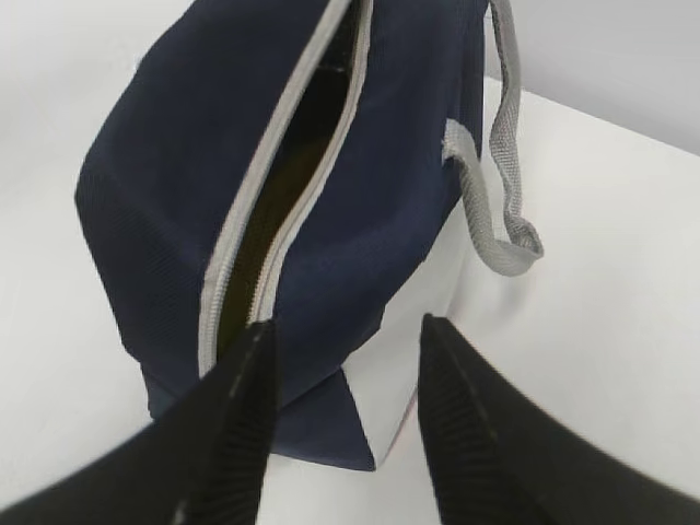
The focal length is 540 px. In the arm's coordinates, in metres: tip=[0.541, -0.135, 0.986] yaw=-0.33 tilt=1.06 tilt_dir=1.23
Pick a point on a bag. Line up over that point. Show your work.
Bag: pixel (336, 174)
Spot straight below the gripper: (336, 523)
Gap right in the image: about -0.002 m
Gap up in the image: about 0.090 m
Image right, in the arm's axes = (cos(yaw), sin(yaw)) = (cos(-0.33), sin(-0.33)) = (0.946, -0.324)
Image up, in the arm's axes = (-sin(yaw), cos(yaw)) = (0.324, 0.946)
Move = gap right * image right + gap up * image up = -0.002 * (0.946, -0.324) + 0.090 * (0.324, 0.946) = (0.027, 0.086) m
Target = tip + move = (0.541, -0.135) + (0.027, 0.086) = (0.568, -0.049) m
Length of the move = sqrt(0.027^2 + 0.086^2) = 0.090 m
Lined up to begin with (within 0.02 m)? 0.090 >= 0.02, so no
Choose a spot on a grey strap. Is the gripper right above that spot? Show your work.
Grey strap: pixel (511, 259)
Spot straight below the gripper: (336, 523)
Gap right in the image: about 0.080 m
Gap up in the image: about 0.089 m
Image right, in the arm's axes = (cos(yaw), sin(yaw)) = (cos(-0.33), sin(-0.33)) = (0.946, -0.324)
Image up, in the arm's axes = (-sin(yaw), cos(yaw)) = (0.324, 0.946)
Move = gap right * image right + gap up * image up = 0.080 * (0.946, -0.324) + 0.089 * (0.324, 0.946) = (0.105, 0.058) m
Target = tip + move = (0.541, -0.135) + (0.105, 0.058) = (0.646, -0.077) m
Length of the move = sqrt(0.105^2 + 0.058^2) = 0.120 m
Lined up (within 0.02 m)? 0.120 >= 0.02, so no
